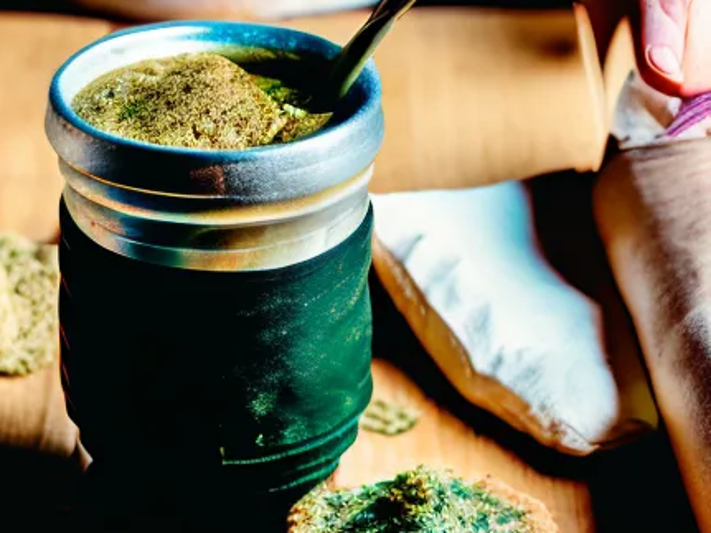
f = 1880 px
Q1. Based on this photo, what's the distance between the clump of green tea at 195,103 and point 700,215?
(A) 15.6cm (B) 26.3cm
A1. A

Q2. Based on this photo, what's the distance between point 367,86 and point 617,111?
(A) 5.2cm (B) 23.3cm (C) 14.1cm (D) 8.6cm
A2. C

Q3. Along the viewing direction, how far away is the clump of green tea at 195,103?
(A) 302.8cm (B) 83.0cm (C) 43.5cm (D) 158.5cm
A3. C

Q4. does point 617,111 sit further than 41cm away from the lens
(A) No (B) Yes
A4. B

Q5. Need the camera-distance difference: point 700,215 minus point 367,86.
(A) 7.0cm (B) 15.2cm
A5. A

